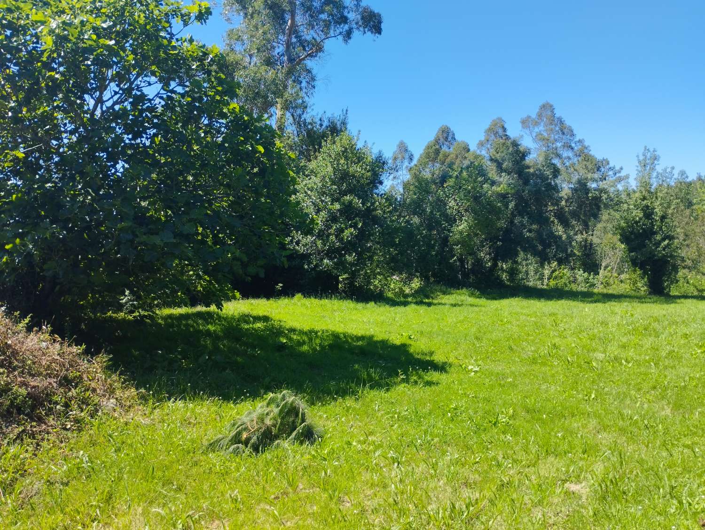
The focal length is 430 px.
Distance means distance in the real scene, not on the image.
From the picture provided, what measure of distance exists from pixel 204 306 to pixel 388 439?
10207 mm

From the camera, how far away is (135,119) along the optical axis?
286 inches

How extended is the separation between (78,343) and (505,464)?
6.95 metres

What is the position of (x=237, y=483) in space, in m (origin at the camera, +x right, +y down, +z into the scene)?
(-1.05, 1.99, 3.95)

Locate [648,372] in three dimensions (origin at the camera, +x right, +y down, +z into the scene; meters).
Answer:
(5.46, 2.00, 8.01)

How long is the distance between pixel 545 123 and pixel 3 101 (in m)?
57.4

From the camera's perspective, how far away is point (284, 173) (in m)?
8.61

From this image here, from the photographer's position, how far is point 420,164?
51375mm

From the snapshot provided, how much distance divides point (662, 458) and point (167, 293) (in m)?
8.09

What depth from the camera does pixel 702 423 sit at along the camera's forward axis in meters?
5.67

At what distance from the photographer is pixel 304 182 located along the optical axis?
790 inches

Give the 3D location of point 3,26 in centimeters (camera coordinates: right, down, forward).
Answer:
(-541, -371, 672)

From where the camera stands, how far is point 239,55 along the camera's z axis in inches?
1093

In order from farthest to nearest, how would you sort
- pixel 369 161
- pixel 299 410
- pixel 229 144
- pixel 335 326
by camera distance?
pixel 369 161 > pixel 335 326 > pixel 229 144 > pixel 299 410

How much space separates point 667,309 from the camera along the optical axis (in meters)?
17.7

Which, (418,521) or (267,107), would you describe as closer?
(418,521)

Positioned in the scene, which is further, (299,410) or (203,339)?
(203,339)

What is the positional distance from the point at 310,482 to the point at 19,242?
5401mm

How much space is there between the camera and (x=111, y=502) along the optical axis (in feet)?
11.9

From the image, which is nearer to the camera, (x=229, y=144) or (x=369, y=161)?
(x=229, y=144)

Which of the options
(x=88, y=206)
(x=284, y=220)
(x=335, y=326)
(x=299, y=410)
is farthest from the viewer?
(x=335, y=326)

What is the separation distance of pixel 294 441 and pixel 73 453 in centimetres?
216

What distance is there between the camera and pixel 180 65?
7.90 metres
